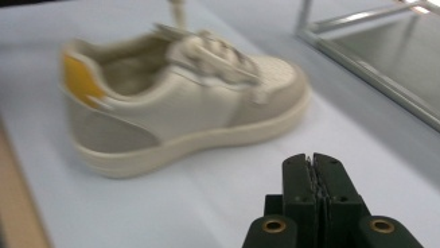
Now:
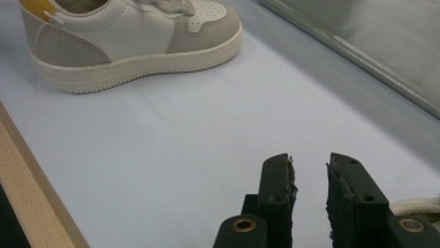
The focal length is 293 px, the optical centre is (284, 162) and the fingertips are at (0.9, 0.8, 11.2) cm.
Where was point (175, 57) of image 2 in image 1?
[235, 131]
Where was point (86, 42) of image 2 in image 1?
[135, 127]
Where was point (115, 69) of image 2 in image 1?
[165, 150]
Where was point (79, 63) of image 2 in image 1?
[126, 148]
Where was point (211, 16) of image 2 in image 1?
[278, 81]
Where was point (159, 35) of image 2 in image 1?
[220, 110]
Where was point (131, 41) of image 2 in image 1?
[187, 119]
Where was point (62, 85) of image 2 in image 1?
[105, 171]
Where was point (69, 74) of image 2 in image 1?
[113, 161]
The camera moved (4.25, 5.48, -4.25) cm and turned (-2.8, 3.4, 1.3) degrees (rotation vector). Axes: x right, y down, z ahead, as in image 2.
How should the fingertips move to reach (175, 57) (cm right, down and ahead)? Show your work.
Same point in image 1: (235, 131)
Lens distortion: small
With the camera's turn undone = (235, 131) rotated by (2.8, -3.4, -1.3) degrees = (216, 117)
Parallax in y = 117 - 57 = 60 px
Pixels from centre = 117 - 162 = -45 px
Depth = (focal length * move down - pixels from centre * move ahead) / parallax = (293 * 5.48 - (-45) * (-4.25)) / 60 = (1605.64 - 191.25) / 60 = 1414.39 / 60 = 23.6 cm
Right of the camera = (x - centre x) * depth / focal length = (175 - 284) * 23.6 / 293 = -8.8 cm
Down from the camera = (y - centre y) * depth / focal length = (57 - 162) * 23.6 / 293 = -8.5 cm
From the fingertips = (right, down, depth) - fingertips = (-8.8, -8.5, 23.6) - (0.9, 0.8, 11.2) = (-9.7, -9.3, 12.4) cm
Is that point where the fingertips would close? no
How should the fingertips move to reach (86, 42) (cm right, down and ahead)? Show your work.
Same point in image 1: (135, 127)
Lens distortion: small
With the camera's turn undone = (135, 127) rotated by (2.8, -3.4, -1.3) degrees = (110, 115)
Parallax in y = 115 - 42 = 73 px
Pixels from centre = 115 - 162 = -47 px
Depth = (focal length * move down - pixels from centre * move ahead) / parallax = (293 * 5.48 - (-47) * (-4.25)) / 73 = (1605.64 - 199.75) / 73 = 1405.89 / 73 = 19.3 cm
Right of the camera = (x - centre x) * depth / focal length = (86 - 284) * 19.3 / 293 = -13.0 cm
Down from the camera = (y - centre y) * depth / focal length = (42 - 162) * 19.3 / 293 = -7.9 cm
From the fingertips = (right, down, depth) - fingertips = (-13.0, -7.9, 19.3) - (0.9, 0.8, 11.2) = (-13.9, -8.7, 8.1) cm
Is that point where the fingertips would close? no
